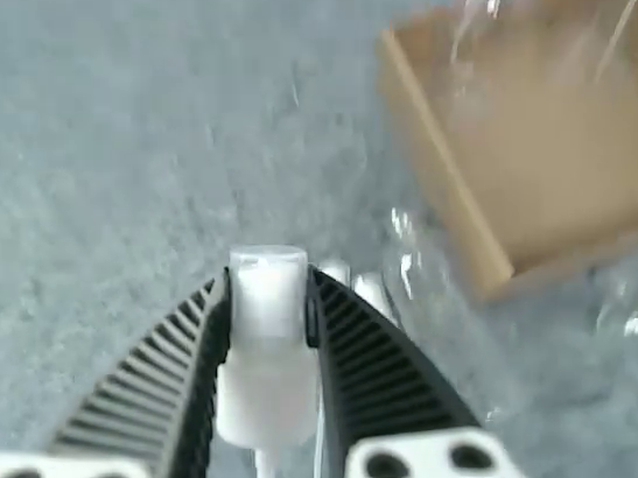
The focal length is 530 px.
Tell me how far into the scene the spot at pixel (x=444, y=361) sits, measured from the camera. Somewhere near 28.9 cm.
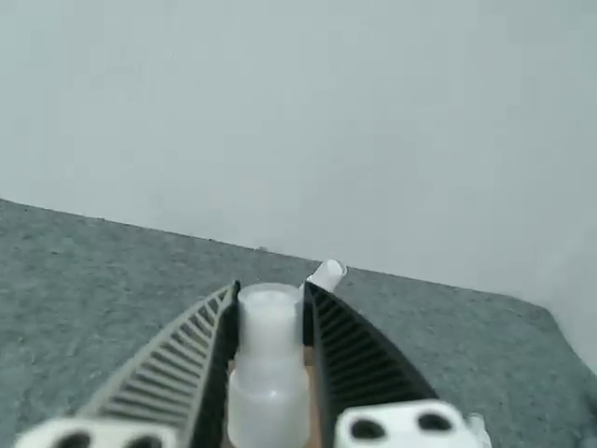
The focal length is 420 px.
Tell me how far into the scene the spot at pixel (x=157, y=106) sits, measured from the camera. Somewhere near 40.4 cm.
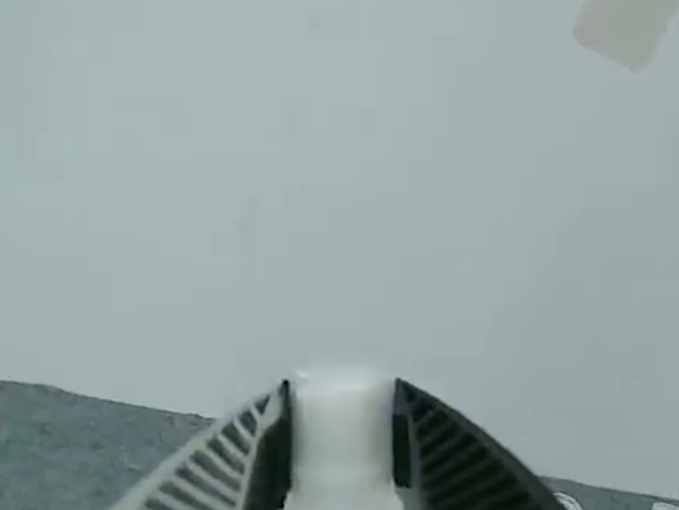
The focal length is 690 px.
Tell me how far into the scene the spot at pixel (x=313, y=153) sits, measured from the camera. Somewhere near 44.7 cm.
